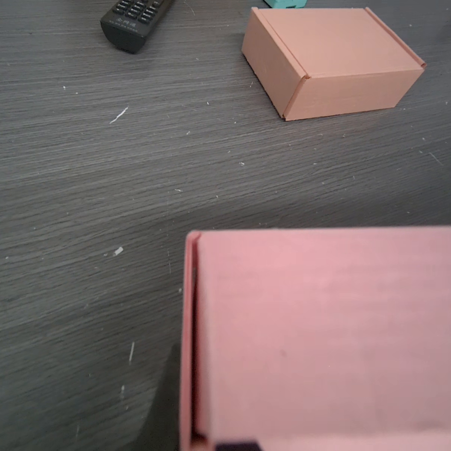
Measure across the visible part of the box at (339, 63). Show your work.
True size ~ 17.2 cm
Endpoints: (249, 63), (425, 64)
Size in the image = sqrt((425 - 249)**2 + (64 - 63)**2) = 176 px
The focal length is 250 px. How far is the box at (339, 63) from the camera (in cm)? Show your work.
Distance from the camera = focal length * true size / size in the image = 250 * 17.2 / 176 = 24.4 cm
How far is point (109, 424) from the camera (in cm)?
12.8
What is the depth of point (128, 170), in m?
0.197
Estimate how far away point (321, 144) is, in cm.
24.0
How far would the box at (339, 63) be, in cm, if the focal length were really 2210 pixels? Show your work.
Distance from the camera = focal length * true size / size in the image = 2210 * 17.2 / 176 = 216.0 cm
